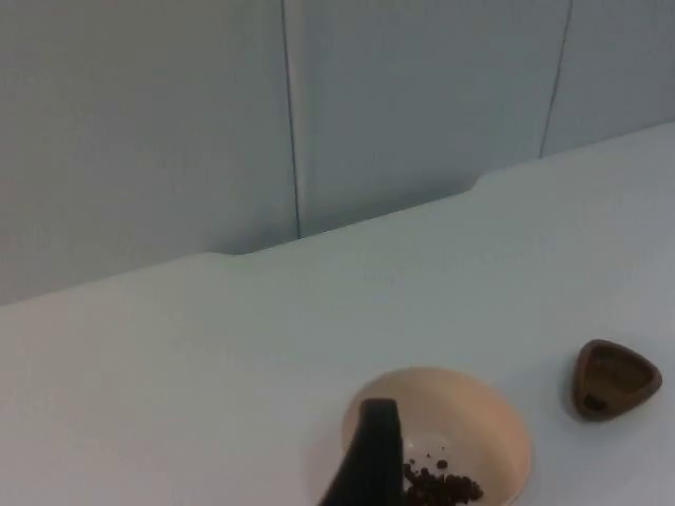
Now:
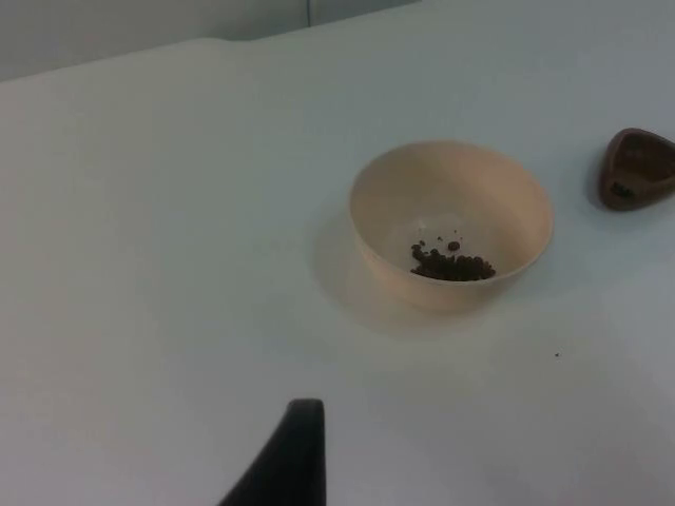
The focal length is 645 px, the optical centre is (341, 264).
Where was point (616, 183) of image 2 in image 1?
[589, 395]
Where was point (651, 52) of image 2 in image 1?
[610, 255]
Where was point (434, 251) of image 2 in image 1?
[423, 470]
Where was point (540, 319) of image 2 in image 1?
out of view
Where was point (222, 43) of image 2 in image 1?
[221, 257]
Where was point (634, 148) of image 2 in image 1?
[603, 357]
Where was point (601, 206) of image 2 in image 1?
[577, 416]
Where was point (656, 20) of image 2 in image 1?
[613, 223]
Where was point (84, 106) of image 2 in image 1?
[93, 326]
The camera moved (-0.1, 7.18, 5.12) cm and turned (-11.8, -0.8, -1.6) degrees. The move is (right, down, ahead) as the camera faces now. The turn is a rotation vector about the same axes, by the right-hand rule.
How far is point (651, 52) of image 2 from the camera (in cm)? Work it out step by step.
Same point in image 1: (610, 255)
Lens distortion: small
Corrected for the turn = (610, 255) rotated by (11.8, 0.8, 1.6) degrees = (629, 127)
Parallax in y = 127 - 52 = 75 px
Pixels from centre = 127 - 264 = -137 px
Depth = (focal length · move down - pixels from centre · move ahead) / parallax = (645 · 7.18 - (-137) · 5.12) / 75 = (4631.1 - (-701.44)) / 75 = 5332.54 / 75 = 71.1 cm
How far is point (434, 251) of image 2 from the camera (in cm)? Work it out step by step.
Same point in image 1: (423, 470)
Lens distortion: small
Corrected for the turn = (423, 470) rotated by (11.8, 0.8, 1.6) degrees = (425, 333)
Parallax in y = 333 - 251 = 82 px
Pixels from centre = 333 - 264 = 69 px
Depth = (focal length · move down - pixels from centre · move ahead) / parallax = (645 · 7.18 - 69 · 5.12) / 82 = (4631.1 - 353.28) / 82 = 4277.82 / 82 = 52.2 cm
